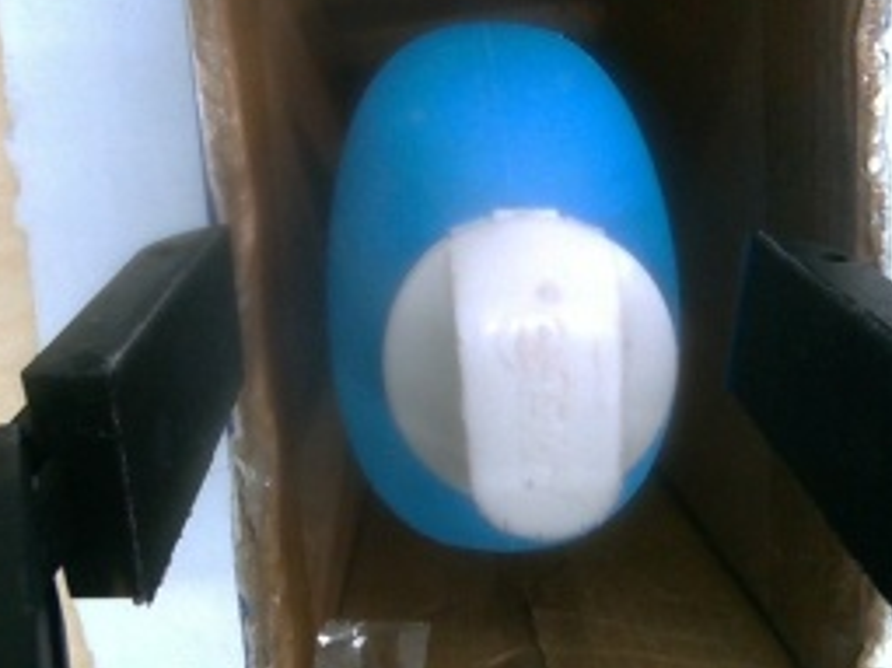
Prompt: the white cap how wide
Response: 3.1 cm

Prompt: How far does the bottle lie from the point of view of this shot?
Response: 8.1 cm

